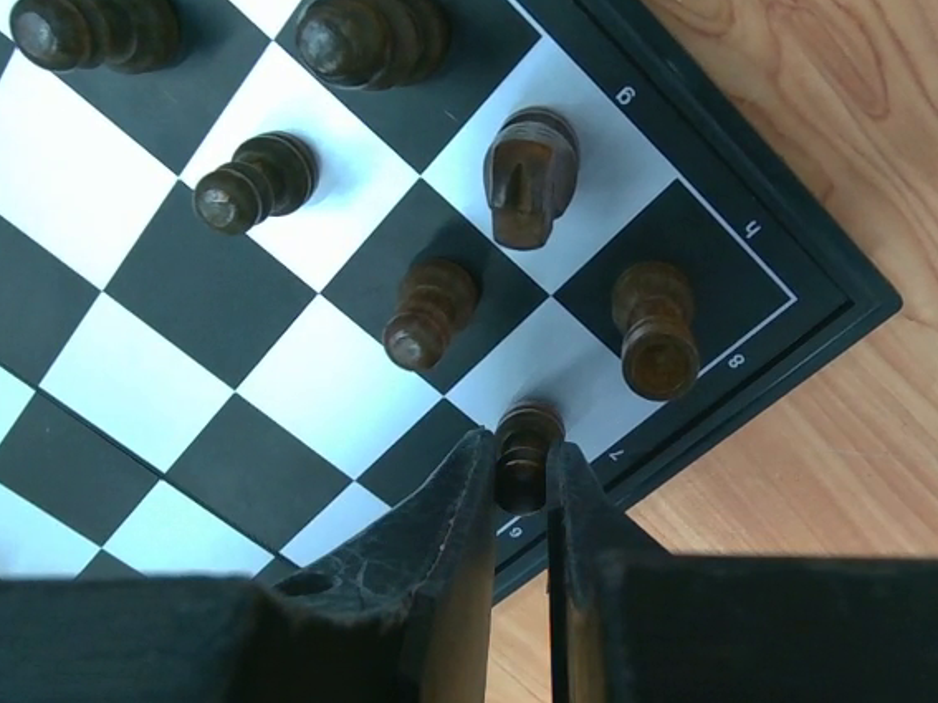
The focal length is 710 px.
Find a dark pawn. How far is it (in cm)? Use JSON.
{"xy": [106, 25], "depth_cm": 11.4}
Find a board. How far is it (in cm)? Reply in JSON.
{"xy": [141, 411], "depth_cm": 17.2}
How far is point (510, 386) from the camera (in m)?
0.160
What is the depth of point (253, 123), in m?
0.137
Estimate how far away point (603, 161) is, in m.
0.136
